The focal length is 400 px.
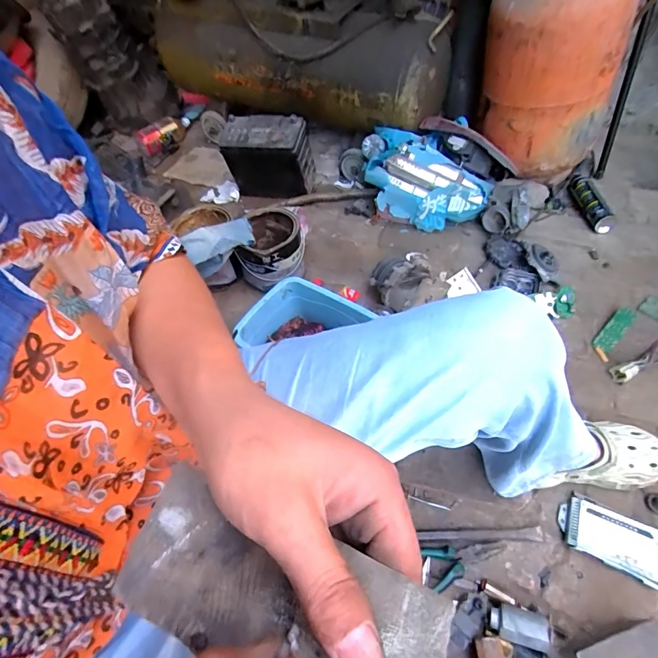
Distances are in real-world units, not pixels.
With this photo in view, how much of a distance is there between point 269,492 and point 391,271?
79.1 cm

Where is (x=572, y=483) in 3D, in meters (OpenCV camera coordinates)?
(0.412, 0.261, 0.670)

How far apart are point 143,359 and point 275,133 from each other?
100.1 cm

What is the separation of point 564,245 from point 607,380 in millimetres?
386

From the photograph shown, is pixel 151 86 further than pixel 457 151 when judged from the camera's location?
Yes

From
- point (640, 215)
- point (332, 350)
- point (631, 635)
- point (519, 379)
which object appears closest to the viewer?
point (519, 379)

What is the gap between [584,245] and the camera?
99.7 cm

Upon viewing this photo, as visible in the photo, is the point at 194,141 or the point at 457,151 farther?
the point at 194,141

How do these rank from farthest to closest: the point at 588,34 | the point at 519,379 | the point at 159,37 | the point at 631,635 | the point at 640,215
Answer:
the point at 159,37 → the point at 640,215 → the point at 588,34 → the point at 631,635 → the point at 519,379

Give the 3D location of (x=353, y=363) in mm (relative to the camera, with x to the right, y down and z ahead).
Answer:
(24, 33, 383)

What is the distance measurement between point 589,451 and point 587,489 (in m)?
0.135

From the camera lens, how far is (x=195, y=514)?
0.182 m

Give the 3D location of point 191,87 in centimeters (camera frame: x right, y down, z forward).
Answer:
(-49.6, -87.1, 143.0)

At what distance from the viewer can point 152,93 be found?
152.0 centimetres

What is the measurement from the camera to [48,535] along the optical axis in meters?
0.227

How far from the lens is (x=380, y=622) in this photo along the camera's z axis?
142 mm

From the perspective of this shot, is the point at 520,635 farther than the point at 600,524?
No

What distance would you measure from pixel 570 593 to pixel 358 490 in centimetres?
65.4

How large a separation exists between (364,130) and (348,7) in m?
0.306

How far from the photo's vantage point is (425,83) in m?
1.075

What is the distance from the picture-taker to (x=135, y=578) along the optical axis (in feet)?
0.572

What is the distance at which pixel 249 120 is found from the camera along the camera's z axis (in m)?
1.128

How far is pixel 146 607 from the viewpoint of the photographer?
169mm
